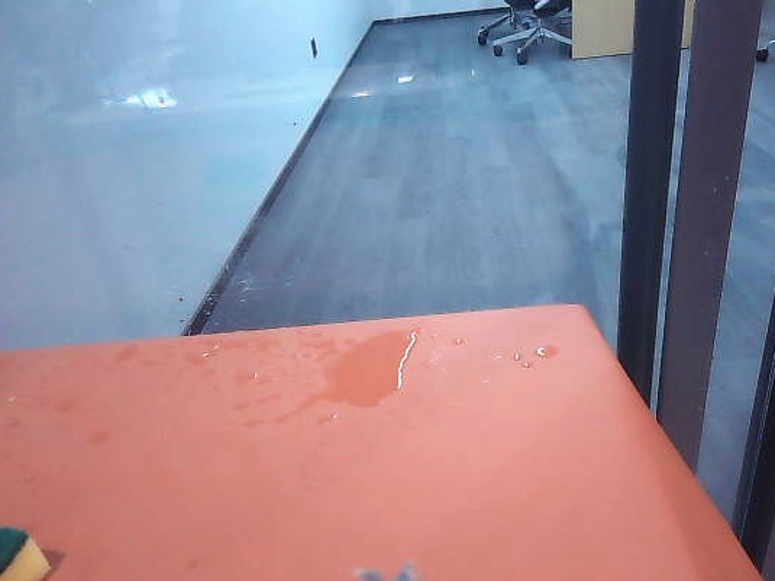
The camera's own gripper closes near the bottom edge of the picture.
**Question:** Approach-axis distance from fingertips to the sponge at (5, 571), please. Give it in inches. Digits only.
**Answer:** 5.1

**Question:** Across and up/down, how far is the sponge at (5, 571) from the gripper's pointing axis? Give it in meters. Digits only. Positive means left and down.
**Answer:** [0.198, 0.172]

